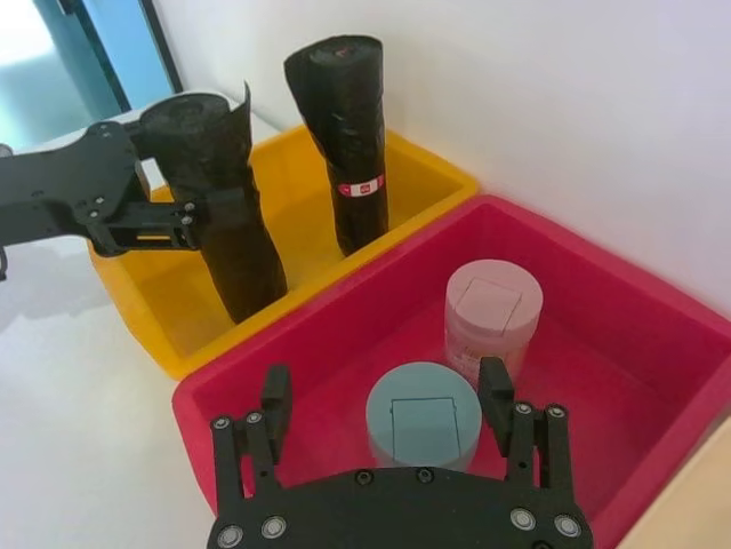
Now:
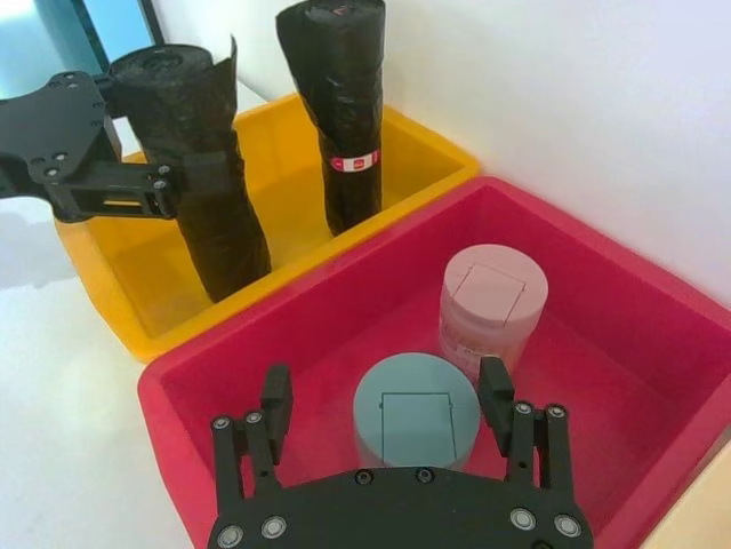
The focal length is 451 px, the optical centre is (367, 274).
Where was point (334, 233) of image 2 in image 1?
[345, 254]
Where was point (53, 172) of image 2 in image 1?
[94, 213]
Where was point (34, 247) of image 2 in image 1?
[69, 278]
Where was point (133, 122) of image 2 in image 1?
[159, 164]
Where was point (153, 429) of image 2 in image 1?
[188, 439]
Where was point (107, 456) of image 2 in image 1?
[143, 469]
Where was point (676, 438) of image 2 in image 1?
[666, 432]
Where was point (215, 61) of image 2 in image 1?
[231, 107]
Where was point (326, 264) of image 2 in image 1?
[337, 284]
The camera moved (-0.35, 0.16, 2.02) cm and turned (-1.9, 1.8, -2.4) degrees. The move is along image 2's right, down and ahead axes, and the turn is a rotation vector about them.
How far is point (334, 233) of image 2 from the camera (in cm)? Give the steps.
Match in image 1: (345, 254)
Lens distortion: small
Corrected for the turn = (345, 254) rotated by (1.9, -1.8, 2.4) degrees = (332, 238)
Shift in y = 238 − 233 = 5 px, too small to triangulate
Estimated depth ≈ 35.4 cm
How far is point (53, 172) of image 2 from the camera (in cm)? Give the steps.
Match in image 1: (94, 213)
Lens distortion: small
Corrected for the turn = (94, 213) rotated by (1.9, -1.8, 2.4) degrees = (76, 184)
Shift in x = 76 − 53 = 23 px
Pixels from centre = 76 − 367 = -291 px
Depth = (focal length × move right − pixels from centre × move ahead) ÷ shift = (451 × (-0.35) − (-291) × 2.02) ÷ 23 = (-157.85 − (-587.82)) ÷ 23 = 429.97 ÷ 23 = 18.7 cm
